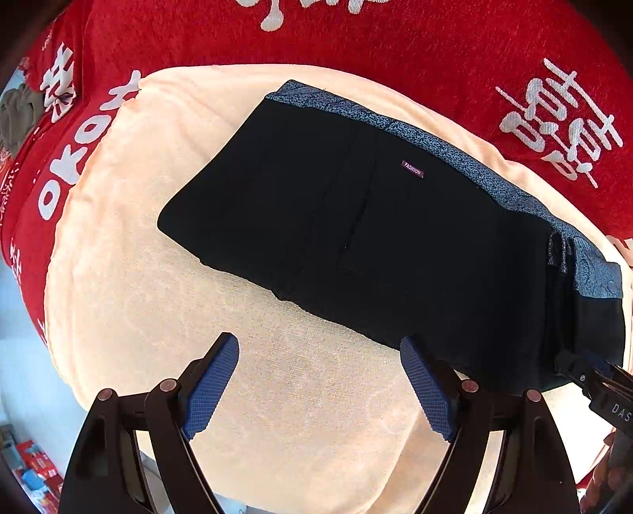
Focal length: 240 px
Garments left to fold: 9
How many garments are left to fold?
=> There are 9 garments left to fold.
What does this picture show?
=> A folded black garment with a blue-grey band lies on a cream padded surface, with red fabric bearing white characters behind it and black gripper fingers in front.
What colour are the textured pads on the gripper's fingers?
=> The textured pads are blue.
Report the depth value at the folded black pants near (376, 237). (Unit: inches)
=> 6.3
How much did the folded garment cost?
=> The photo doesn't show the garment's price, so I can't tell.
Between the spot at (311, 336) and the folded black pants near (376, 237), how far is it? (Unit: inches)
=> 3.1
